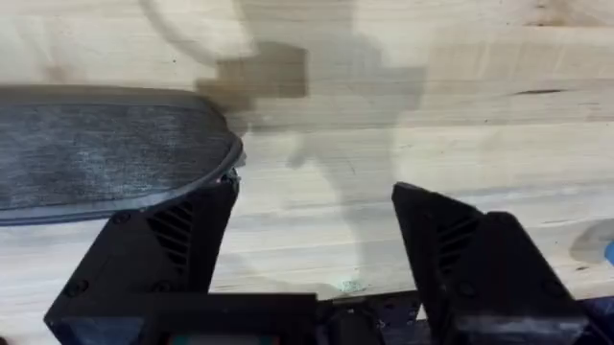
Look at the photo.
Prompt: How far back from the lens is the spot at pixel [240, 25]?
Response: 25.4 centimetres

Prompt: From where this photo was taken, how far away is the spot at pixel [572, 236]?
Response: 45.6 centimetres

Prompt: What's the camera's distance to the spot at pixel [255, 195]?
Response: 34.1 centimetres

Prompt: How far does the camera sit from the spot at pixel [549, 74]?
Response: 31.7 centimetres

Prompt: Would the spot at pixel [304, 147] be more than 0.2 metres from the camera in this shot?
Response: yes

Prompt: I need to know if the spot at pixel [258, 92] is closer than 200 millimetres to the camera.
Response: no

